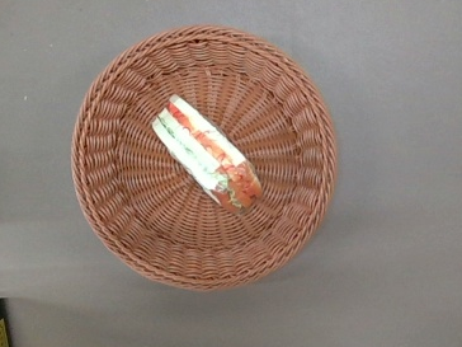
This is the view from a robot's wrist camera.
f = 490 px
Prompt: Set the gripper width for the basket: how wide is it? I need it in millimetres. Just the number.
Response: 295

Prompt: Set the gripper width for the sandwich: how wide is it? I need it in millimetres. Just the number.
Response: 52

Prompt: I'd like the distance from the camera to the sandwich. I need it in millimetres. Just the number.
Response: 498

